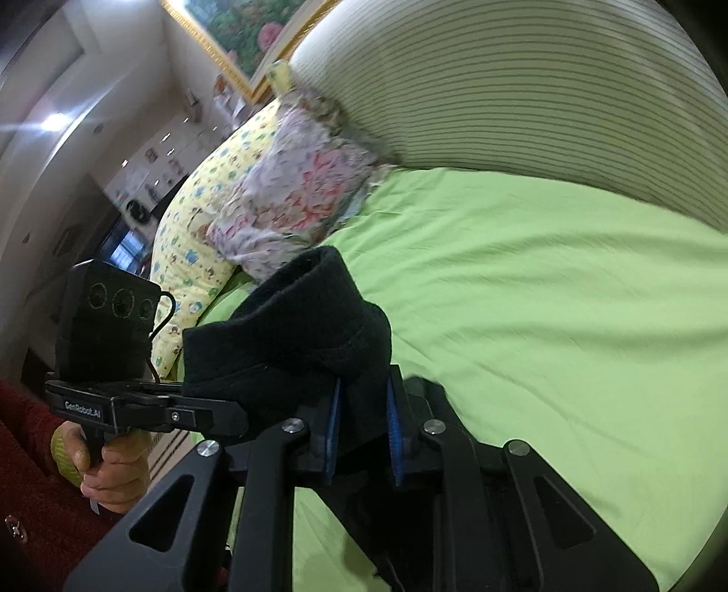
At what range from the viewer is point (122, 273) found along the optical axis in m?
0.11

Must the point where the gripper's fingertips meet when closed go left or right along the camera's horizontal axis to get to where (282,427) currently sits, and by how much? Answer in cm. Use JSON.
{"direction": "left", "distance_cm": 2.5}

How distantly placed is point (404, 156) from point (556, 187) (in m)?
0.30

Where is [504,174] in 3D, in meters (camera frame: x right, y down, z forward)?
(0.203, -0.176, 0.329)

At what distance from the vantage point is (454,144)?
1.219 feet

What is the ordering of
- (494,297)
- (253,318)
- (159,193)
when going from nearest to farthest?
(253,318)
(494,297)
(159,193)

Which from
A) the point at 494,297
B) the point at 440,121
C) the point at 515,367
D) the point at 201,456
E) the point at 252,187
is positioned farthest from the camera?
the point at 252,187

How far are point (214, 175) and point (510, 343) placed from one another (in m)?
0.70

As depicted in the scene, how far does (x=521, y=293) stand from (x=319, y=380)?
0.24m

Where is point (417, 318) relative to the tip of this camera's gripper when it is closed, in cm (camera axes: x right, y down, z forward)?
(6.7, -1.4, 20.0)

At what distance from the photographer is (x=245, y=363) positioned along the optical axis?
11.0cm

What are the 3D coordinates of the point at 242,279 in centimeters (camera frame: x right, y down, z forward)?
(-27.4, -4.8, 61.4)

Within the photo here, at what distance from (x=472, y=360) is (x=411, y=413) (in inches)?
7.70

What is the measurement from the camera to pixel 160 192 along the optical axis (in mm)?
1893

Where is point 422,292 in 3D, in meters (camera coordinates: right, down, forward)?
(0.077, -0.009, 0.345)

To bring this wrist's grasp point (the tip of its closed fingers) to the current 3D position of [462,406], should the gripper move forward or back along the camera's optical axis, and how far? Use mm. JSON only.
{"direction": "forward", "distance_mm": 114}

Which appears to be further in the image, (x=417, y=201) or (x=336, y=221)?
(x=336, y=221)

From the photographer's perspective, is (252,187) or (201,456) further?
(252,187)

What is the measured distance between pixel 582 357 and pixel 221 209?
27.05 inches

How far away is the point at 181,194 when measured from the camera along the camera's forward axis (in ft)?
1.96

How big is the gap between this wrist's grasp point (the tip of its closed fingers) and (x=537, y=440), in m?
0.18

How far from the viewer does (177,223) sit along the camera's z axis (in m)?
0.57

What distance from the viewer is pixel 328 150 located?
50.5 centimetres

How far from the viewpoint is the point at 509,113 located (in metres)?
0.25

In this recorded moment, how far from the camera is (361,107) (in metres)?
0.43

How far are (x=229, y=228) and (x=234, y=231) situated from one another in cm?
1.5

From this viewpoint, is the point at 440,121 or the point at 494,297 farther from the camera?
the point at 440,121
